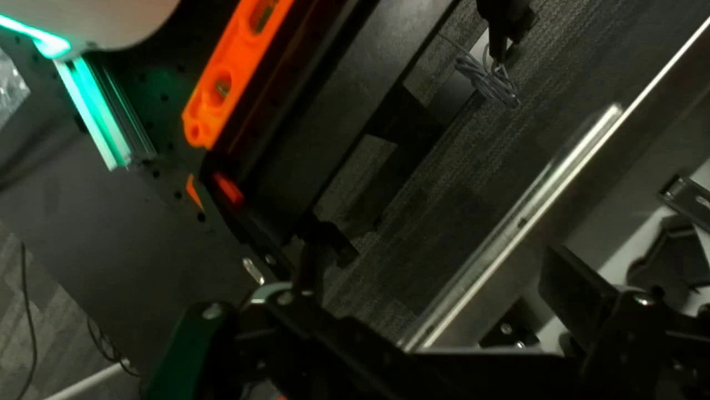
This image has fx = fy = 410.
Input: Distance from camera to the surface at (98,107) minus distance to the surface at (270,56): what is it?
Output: 4.7 centimeters.
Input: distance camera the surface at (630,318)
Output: 10.2 centimeters.
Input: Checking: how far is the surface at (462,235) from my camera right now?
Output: 106.6 centimeters.
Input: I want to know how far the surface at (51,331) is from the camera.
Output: 160.6 centimeters.
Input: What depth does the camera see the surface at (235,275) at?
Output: 31.6 centimeters.
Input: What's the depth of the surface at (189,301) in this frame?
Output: 33.0 centimeters.
